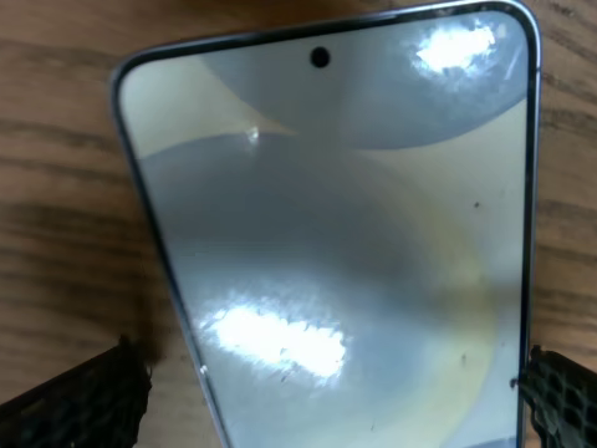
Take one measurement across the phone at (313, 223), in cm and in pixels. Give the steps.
Physical span: about 8.2 cm
Endpoints: (151, 223), (532, 223)
Apparent span = 532 - 151 = 381 px
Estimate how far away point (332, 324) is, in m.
0.09
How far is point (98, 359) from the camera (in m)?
0.08
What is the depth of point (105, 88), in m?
0.08
